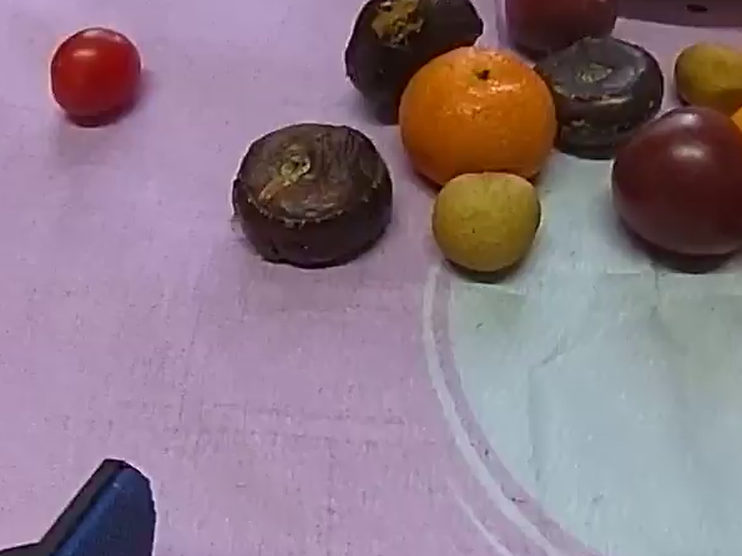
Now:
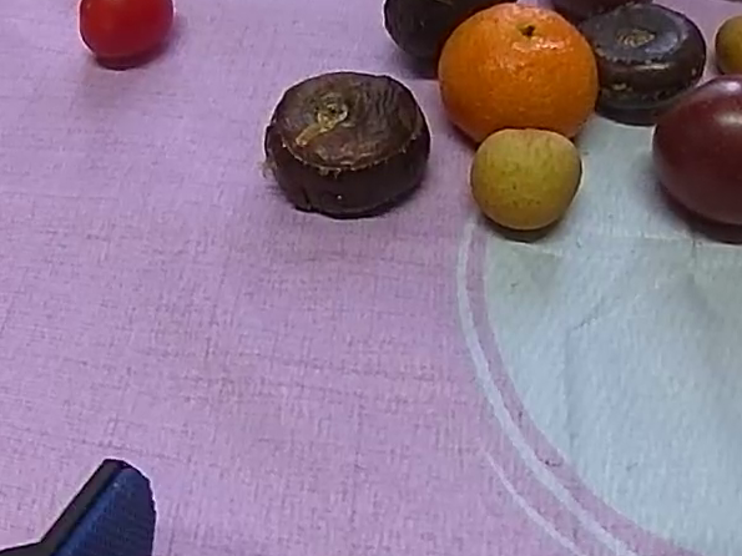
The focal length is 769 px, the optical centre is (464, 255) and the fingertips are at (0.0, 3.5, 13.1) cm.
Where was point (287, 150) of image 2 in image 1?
[253, 204]
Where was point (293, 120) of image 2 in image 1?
[258, 174]
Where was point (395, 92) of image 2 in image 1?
[355, 142]
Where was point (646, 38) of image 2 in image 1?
[604, 72]
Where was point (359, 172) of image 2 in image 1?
[323, 223]
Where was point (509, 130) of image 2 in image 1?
[468, 174]
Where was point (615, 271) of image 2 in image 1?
[578, 307]
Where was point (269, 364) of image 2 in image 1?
[243, 414]
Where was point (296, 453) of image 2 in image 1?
[271, 498]
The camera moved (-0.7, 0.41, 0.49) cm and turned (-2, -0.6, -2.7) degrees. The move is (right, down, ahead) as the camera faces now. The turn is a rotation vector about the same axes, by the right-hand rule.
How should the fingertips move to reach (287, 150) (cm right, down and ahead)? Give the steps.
Match in image 1: (253, 204)
Lens distortion: small
Corrected for the turn = (253, 204) rotated by (2, 0.6, 2.7) degrees = (264, 167)
Parallax in x = 264 − 287 = -23 px
Pixels from centre = 264 − 464 = -200 px
Depth = (focal length × move right − pixels from centre × move ahead) / parallax = (769 × (-0.7) − (-200) × 0.49) / (-23) = (-538.3 − (-98)) / (-23) = -440.3 / (-23) = 19.1 cm
Right of the camera = (x − centre x) × depth / focal length = (287 − 464) × 19.1 / 769 = -4.4 cm
Down from the camera = (y − centre y) × depth / focal length = (150 − 255) × 19.1 / 769 = -2.6 cm
From the fingertips = (right, down, depth) − fingertips = (-4.4, -2.6, 19.1) − (0.0, 3.5, 13.1) = (-4.4, -6.1, 6.0) cm
Would the fingertips close on that exact spot? no
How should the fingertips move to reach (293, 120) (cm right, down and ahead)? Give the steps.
Match in image 1: (258, 174)
Lens distortion: small
Corrected for the turn = (258, 174) rotated by (2, 0.6, 2.7) degrees = (270, 138)
Parallax in x = 270 − 293 = -23 px
Pixels from centre = 270 − 464 = -194 px
Depth = (focal length × move right − pixels from centre × move ahead) / parallax = (769 × (-0.7) − (-194) × 0.49) / (-23) = (-538.3 − (-95.06)) / (-23) = -443.24 / (-23) = 19.3 cm
Right of the camera ≈ -4.4 cm
Down from the camera ≈ -3.5 cm
From the fingertips = (right, down, depth) − fingertips = (-4.4, -3.5, 19.3) − (0.0, 3.5, 13.1) = (-4.4, -7.0, 6.2) cm
Would the fingertips close on that exact spot? no
